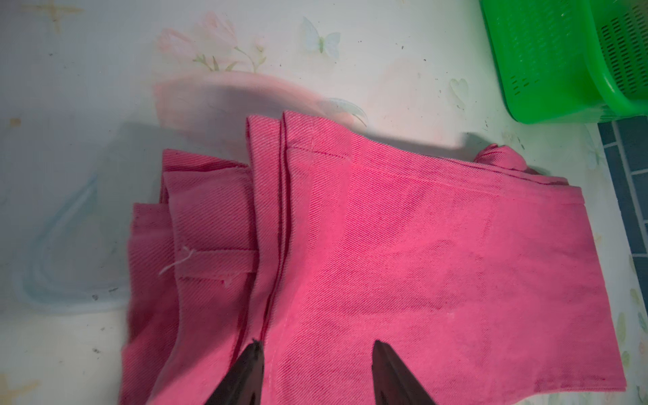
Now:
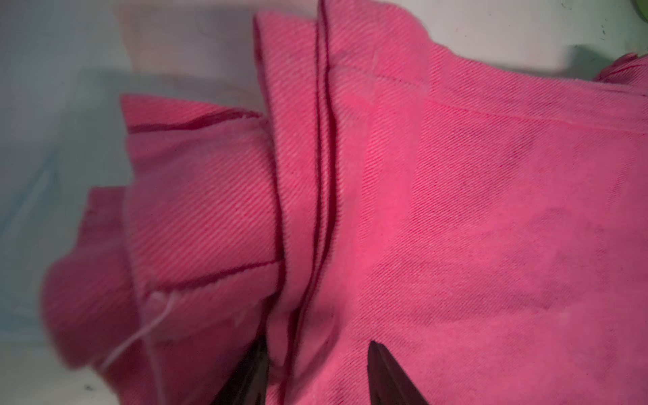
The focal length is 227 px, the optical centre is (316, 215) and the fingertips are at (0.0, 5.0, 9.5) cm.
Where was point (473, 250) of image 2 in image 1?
[387, 264]
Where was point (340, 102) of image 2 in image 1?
[292, 165]
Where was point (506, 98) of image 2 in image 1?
[405, 166]
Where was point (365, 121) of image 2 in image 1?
[308, 175]
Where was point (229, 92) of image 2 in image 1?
[224, 145]
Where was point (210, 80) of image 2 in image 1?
[211, 137]
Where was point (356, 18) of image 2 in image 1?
[301, 125]
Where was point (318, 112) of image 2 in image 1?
[280, 168]
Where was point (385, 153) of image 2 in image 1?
[323, 194]
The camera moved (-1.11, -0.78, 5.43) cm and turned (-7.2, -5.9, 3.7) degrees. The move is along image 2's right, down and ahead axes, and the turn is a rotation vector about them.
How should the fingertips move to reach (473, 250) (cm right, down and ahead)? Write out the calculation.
Match in image 1: (387, 264)
Lens distortion: small
With the camera's turn undone = (387, 264) rotated by (7.2, 5.9, -3.7) degrees = (414, 231)
Shift in x = 414 - 473 = -59 px
Pixels from centre = 414 - 316 = 98 px
Depth = (focal length * move right - pixels from centre * move ahead) / shift = (227 * (-1.11) - 98 * 5.43) / (-59) = (-251.97 - 532.14) / (-59) = -784.11 / (-59) = 13.3 cm
Right of the camera ~ 9.2 cm
Down from the camera ~ 1.9 cm
From the fingertips = (right, down, depth) - fingertips = (9.2, 1.9, 13.3) - (0.0, 5.0, 9.5) = (9.2, -3.1, 3.8) cm
Would the fingertips close on that exact spot? no
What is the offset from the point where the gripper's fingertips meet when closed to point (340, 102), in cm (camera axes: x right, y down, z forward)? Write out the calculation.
Match in image 1: (292, 165)
Lens distortion: small
With the camera's turn undone = (292, 165) rotated by (7.2, 5.9, -3.7) degrees = (311, 135)
Shift in y = 135 - 102 = 33 px
Pixels from centre = 135 - 215 = -80 px
Depth = (focal length * move down - pixels from centre * move ahead) / shift = (227 * (-0.78) - (-80) * 5.43) / 33 = (-177.06 - (-434.4)) / 33 = 257.34 / 33 = 7.8 cm
Right of the camera ~ 0.8 cm
Down from the camera ~ -3.6 cm
From the fingertips = (right, down, depth) - fingertips = (0.8, -3.6, 7.8) - (0.0, 5.0, 9.5) = (0.8, -8.6, -1.7) cm
Would the fingertips close on that exact spot? no
